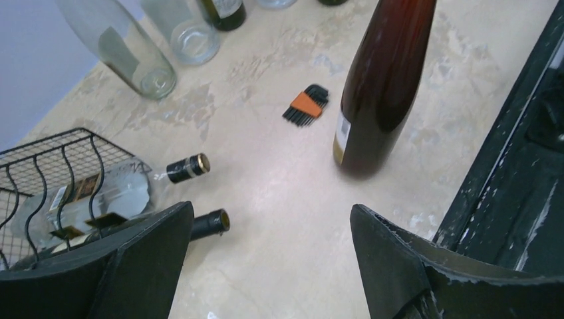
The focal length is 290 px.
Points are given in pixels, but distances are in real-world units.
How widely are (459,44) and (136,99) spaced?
57.8 cm

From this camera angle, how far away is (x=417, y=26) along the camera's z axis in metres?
0.226

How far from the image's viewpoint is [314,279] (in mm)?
367

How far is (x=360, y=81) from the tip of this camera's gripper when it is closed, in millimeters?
175

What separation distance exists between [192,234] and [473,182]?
0.370 m

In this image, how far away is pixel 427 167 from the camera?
39.5 cm

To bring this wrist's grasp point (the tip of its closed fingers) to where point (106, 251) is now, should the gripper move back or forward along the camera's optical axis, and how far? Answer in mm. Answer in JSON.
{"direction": "back", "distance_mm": 67}

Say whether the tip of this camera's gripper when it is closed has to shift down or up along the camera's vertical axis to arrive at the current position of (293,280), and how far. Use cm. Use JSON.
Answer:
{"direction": "down", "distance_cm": 13.1}

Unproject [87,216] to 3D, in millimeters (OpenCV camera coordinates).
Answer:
(-265, 74, 380)

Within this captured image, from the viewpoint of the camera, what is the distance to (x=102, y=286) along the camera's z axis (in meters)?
0.074

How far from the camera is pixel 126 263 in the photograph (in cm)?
8.5

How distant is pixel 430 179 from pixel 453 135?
0.252 ft

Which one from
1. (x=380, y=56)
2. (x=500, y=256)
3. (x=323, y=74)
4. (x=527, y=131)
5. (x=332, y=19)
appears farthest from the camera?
(x=332, y=19)

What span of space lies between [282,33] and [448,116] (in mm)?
325

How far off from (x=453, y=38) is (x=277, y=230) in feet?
1.383

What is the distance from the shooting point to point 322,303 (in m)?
0.354

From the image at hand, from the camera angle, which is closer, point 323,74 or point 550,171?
point 550,171

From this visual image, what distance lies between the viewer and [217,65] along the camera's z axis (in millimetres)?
537

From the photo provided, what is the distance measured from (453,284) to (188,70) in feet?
1.872

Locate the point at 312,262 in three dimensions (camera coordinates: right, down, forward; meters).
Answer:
(0.035, 0.133, 0.375)

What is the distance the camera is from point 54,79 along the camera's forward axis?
1.848ft

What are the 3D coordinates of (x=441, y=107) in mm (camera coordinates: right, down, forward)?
(232, -79, 425)

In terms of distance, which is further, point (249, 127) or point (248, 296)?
point (249, 127)

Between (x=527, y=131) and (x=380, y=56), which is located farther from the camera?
(x=527, y=131)

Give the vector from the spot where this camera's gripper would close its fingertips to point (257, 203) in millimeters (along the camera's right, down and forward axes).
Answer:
(-33, 37, 271)

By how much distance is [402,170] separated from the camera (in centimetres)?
40.0

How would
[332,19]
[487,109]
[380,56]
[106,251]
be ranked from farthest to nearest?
[332,19], [487,109], [380,56], [106,251]
